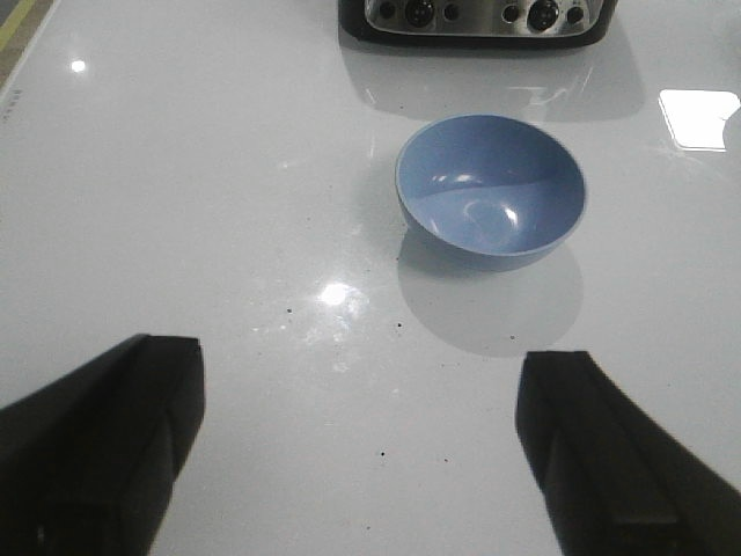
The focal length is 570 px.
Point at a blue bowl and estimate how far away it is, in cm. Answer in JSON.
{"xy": [491, 190], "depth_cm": 46.0}
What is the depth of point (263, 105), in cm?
52.7
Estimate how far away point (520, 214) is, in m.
0.45
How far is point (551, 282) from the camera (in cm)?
42.1
